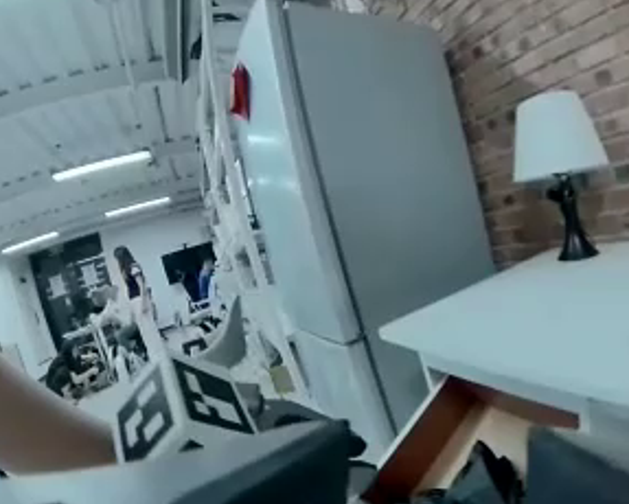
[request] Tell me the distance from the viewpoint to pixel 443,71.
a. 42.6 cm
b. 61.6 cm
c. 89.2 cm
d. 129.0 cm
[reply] c. 89.2 cm
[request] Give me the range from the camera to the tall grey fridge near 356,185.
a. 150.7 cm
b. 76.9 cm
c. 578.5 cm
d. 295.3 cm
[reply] b. 76.9 cm
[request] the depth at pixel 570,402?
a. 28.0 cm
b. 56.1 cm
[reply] a. 28.0 cm
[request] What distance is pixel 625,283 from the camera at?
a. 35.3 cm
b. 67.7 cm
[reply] a. 35.3 cm
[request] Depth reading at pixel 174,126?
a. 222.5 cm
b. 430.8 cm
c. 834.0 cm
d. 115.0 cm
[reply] b. 430.8 cm
